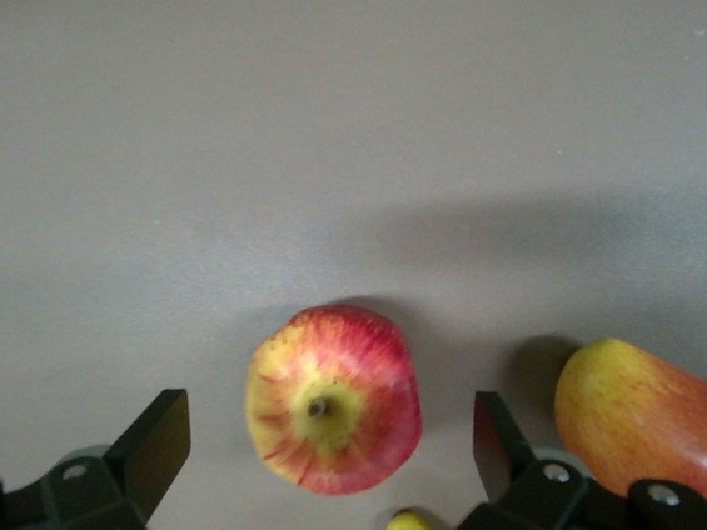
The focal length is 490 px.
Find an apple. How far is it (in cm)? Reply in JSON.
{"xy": [334, 414], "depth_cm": 17.5}
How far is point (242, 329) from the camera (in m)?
0.239
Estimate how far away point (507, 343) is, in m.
0.227
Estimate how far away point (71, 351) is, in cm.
24.7
